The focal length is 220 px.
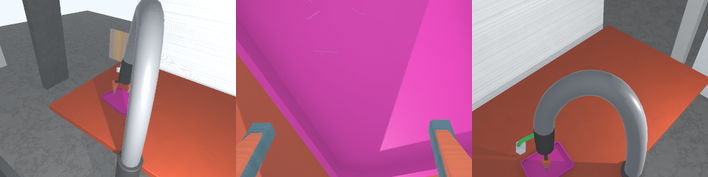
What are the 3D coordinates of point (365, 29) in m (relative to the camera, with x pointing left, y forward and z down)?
(-0.006, 0.125, -0.033)

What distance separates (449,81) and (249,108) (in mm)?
147

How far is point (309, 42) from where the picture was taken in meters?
0.137

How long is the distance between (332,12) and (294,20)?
23mm

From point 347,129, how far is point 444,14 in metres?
0.103

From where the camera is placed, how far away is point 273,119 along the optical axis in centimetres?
18.2

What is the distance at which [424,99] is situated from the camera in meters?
0.141

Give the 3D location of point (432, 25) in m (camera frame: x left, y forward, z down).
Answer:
(-0.042, 0.116, -0.034)

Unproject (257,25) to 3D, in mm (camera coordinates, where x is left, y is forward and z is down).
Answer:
(57, 138, -37)

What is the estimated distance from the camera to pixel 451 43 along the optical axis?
119 mm

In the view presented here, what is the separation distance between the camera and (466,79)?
128 millimetres

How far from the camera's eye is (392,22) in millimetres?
120

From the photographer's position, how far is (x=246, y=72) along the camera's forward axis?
16.3 cm

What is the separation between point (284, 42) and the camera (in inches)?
5.53

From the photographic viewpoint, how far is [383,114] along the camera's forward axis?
15.4 centimetres
